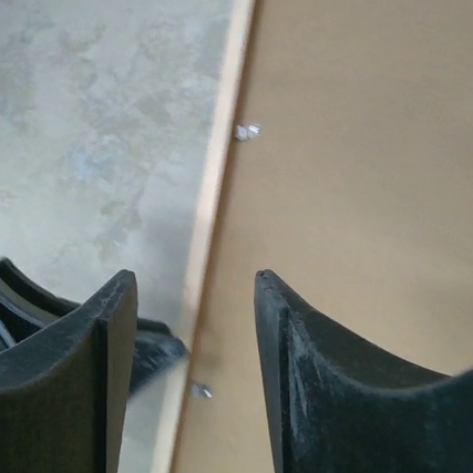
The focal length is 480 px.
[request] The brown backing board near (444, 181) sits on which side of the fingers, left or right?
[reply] right
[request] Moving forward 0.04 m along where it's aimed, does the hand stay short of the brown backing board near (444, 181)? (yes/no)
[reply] yes
